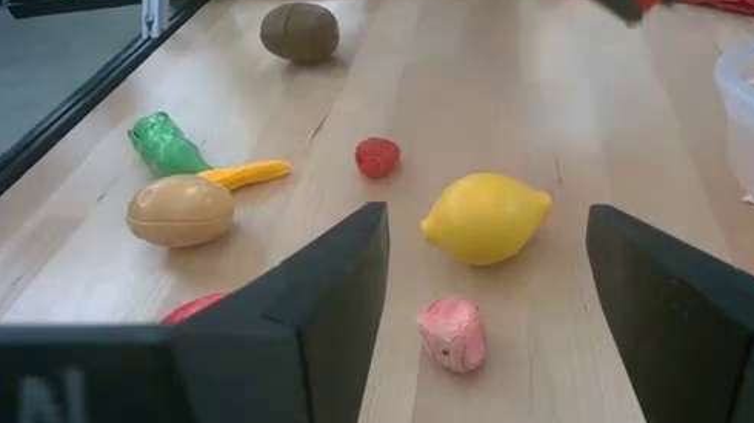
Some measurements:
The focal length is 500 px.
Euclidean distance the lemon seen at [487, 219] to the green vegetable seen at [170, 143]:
22.7 centimetres
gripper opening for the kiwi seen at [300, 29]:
6.5 centimetres
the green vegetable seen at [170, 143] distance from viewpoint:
32.8 centimetres
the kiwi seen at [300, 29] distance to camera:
41.5 centimetres
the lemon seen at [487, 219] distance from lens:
22.6 centimetres
